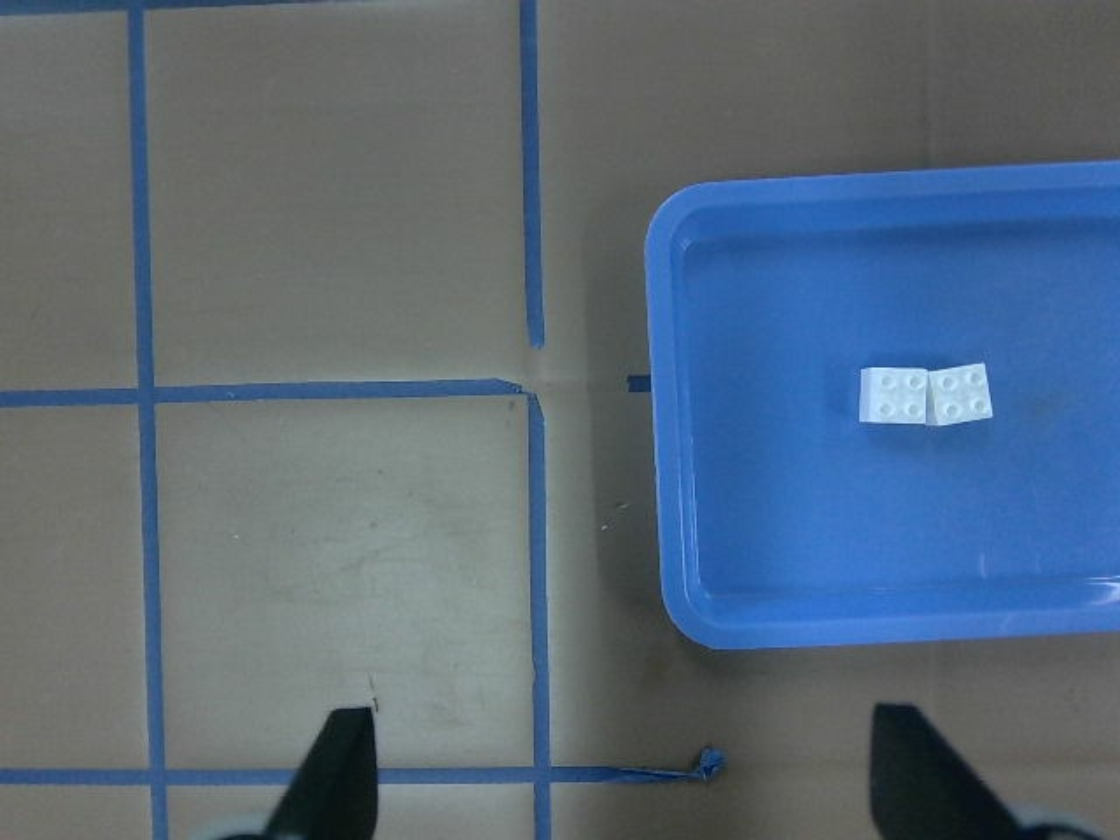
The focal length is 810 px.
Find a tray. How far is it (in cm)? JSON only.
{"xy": [818, 525], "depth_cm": 49.1}
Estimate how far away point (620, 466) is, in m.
0.495
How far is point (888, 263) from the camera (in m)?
0.485
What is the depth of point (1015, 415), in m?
0.485
